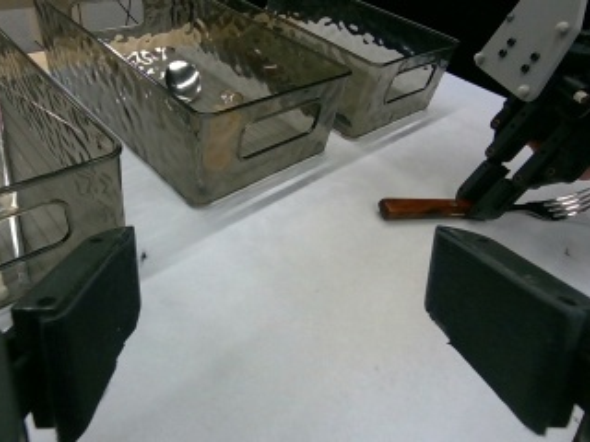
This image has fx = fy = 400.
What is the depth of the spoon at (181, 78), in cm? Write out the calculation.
Real size ~ 4.0 cm
Edge pixels: (168, 65), (198, 95)
Apparent size = sqrt((198 - 168)**2 + (95 - 65)**2) = 42 px
Distance = focal length * real size / apparent size = 400 * 4.0 / 42 = 38.1 cm
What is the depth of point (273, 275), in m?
0.26
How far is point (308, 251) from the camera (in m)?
0.28
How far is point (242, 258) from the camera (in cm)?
26.2
